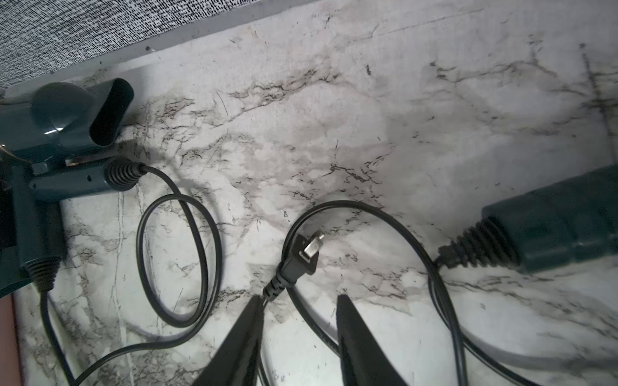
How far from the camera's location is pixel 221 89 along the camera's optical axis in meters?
0.20

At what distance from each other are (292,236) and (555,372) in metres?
0.15

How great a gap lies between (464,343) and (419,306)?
2.6cm

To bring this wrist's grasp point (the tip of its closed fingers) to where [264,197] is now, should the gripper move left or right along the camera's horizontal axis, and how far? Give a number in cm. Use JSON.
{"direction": "left", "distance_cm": 3.1}

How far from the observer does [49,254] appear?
0.23 m

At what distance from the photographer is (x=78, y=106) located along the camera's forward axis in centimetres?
19.3

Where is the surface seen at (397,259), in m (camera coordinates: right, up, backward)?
(0.063, -0.043, -0.141)

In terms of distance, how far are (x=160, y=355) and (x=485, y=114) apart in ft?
1.00

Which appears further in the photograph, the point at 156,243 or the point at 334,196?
the point at 156,243

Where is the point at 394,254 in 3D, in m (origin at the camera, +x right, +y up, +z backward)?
(0.061, -0.041, -0.142)

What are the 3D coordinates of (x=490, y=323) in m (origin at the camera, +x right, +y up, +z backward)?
(0.106, -0.071, -0.121)

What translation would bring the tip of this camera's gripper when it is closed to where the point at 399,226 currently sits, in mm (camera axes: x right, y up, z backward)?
(60, 28, -38)

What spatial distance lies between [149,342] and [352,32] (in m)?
0.30

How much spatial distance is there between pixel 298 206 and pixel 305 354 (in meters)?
0.10

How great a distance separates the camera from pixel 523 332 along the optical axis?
0.12 meters

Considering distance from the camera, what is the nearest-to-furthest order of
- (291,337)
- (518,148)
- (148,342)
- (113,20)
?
(518,148)
(291,337)
(148,342)
(113,20)

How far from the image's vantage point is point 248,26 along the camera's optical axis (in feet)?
0.66

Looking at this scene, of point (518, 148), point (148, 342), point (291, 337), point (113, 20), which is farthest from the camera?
point (113, 20)

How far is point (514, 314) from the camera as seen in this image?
0.12m

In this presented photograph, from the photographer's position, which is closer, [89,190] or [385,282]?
[385,282]

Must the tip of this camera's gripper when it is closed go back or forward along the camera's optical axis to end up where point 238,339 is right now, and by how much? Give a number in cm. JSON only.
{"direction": "back", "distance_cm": 2.6}

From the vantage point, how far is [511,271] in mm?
121

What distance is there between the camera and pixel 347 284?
0.15 meters

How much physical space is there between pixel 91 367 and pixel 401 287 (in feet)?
0.96

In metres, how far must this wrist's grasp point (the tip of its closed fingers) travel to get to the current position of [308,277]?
0.06

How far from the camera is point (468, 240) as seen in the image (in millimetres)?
111

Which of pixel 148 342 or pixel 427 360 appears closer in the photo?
pixel 427 360
